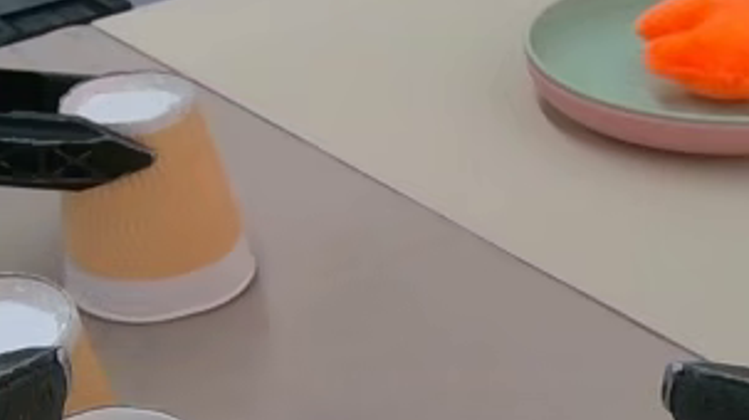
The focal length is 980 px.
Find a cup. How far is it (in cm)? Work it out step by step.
Location: (156, 245)
Endpoints: (111, 77), (171, 317)
Size in the image = √((171 − 111)² + (317 − 77)²) = 247 px
Physical size ≈ 9.9 cm
Distance from the camera = focal length × physical size ÷ size in the image = 980 × 9.9 ÷ 247 = 39.3 cm
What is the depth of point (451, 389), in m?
0.363
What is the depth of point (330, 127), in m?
0.560
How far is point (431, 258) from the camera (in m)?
0.438
